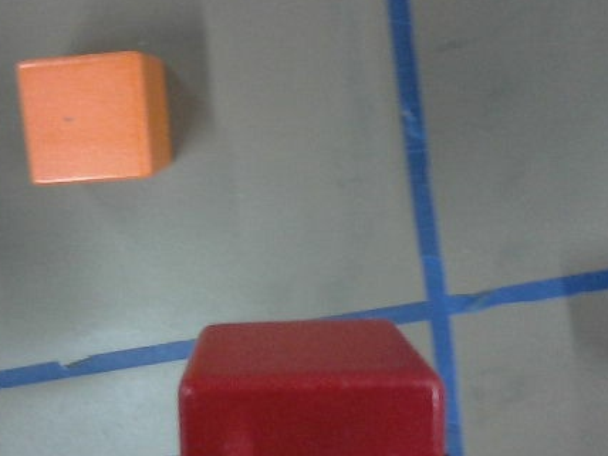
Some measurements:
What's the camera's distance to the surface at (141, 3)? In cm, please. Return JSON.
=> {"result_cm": 29.5}
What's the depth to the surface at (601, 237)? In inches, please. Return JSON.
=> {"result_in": 12.6}
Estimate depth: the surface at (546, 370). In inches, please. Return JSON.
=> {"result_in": 13.1}
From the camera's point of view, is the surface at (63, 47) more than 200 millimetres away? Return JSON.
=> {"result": true}
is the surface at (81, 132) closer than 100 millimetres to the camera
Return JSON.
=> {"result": false}
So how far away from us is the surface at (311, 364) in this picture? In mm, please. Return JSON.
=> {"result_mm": 142}
